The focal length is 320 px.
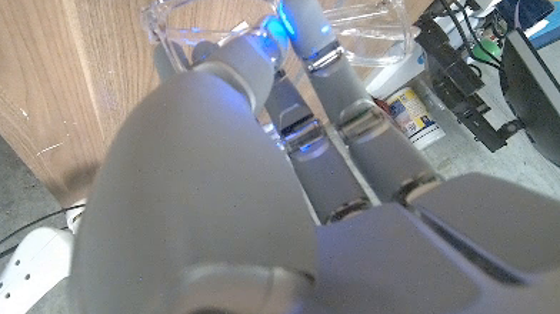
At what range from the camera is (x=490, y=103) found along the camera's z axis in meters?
1.539

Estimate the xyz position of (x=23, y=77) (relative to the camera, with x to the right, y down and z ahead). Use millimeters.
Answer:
(-251, -71, 263)

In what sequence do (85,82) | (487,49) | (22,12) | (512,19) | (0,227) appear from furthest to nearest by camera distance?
(487,49)
(512,19)
(0,227)
(85,82)
(22,12)

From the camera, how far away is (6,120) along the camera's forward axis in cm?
29.2

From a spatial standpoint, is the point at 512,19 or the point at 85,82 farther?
the point at 512,19

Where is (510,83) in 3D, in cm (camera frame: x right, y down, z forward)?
(58.2, -18.0, 97.4)

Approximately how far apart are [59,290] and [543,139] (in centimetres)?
130.1

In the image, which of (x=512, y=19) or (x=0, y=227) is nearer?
(x=0, y=227)

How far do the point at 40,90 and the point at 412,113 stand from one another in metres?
1.227

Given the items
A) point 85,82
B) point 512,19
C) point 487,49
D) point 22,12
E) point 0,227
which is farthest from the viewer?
point 487,49

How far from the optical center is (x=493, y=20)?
1.007 metres

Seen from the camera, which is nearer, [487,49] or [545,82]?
[545,82]

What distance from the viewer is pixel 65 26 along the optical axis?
0.248 meters

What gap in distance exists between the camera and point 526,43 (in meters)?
0.818

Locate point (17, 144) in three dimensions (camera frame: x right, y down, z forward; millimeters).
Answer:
(-325, -13, 334)

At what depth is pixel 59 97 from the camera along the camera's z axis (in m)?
0.311

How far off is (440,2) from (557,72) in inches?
59.92

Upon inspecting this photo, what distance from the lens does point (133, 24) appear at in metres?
0.292

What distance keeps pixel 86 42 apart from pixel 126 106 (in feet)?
0.414

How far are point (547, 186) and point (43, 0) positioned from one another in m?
1.761

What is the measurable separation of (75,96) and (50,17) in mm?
109

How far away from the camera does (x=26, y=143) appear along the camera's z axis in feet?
1.115

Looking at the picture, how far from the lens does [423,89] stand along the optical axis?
134.6 centimetres
